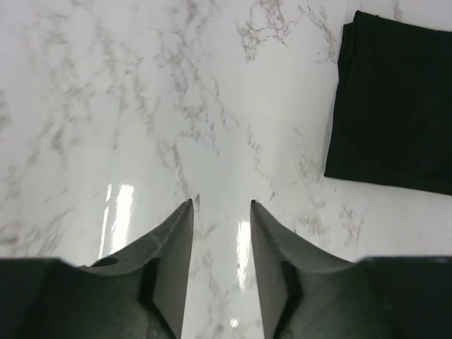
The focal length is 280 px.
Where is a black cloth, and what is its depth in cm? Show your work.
Pixel: (391, 137)
Edges: (388, 184), (407, 24)
Size in pixels = sqrt((407 - 388)^2 + (184 - 24)^2) = 161 px
Physical size: about 20.3 cm
Depth = focal length * physical size / size in pixels = 280 * 20.3 / 161 = 35.3 cm
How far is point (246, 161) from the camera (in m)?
0.347
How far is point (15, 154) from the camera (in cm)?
34.1
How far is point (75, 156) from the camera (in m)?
0.342
